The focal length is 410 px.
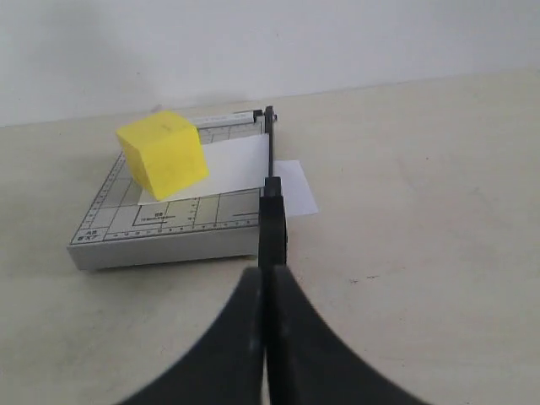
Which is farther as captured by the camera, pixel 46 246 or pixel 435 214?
pixel 46 246

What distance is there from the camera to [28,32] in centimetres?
62.2

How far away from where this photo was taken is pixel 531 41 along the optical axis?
608mm

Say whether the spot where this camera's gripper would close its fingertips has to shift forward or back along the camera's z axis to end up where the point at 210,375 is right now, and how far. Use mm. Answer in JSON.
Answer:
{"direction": "back", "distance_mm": 54}

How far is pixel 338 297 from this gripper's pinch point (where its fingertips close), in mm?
228

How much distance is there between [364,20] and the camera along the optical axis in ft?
1.953

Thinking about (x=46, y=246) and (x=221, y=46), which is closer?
(x=46, y=246)

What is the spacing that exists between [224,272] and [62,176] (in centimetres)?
30.9

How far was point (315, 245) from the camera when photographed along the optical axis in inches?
15.21

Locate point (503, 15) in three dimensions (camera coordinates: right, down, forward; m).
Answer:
(0.328, -0.237, 0.586)

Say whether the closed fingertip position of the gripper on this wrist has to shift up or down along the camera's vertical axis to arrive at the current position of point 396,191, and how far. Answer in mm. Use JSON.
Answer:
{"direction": "up", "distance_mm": 26}

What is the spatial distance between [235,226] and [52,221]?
242 mm

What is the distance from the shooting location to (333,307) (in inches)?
12.85

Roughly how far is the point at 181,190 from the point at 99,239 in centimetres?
9.0

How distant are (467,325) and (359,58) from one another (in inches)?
17.34

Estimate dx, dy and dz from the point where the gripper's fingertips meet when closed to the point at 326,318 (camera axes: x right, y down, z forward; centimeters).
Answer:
(4.5, 7.0, 19.9)

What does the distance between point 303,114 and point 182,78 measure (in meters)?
0.203

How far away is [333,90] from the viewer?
66.4 centimetres

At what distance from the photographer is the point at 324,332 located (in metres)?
0.083

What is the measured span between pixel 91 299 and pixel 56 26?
0.442 metres

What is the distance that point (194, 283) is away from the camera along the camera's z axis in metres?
0.368

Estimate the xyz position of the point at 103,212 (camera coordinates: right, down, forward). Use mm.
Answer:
(-161, 27, 409)

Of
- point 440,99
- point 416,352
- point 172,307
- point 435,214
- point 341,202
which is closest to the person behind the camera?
point 416,352

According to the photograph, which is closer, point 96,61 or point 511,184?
point 511,184

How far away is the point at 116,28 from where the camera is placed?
0.614m

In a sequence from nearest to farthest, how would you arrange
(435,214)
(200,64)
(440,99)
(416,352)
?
(416,352) < (435,214) < (440,99) < (200,64)

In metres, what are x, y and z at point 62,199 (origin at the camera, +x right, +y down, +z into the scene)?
(-0.251, 0.018, 0.509)
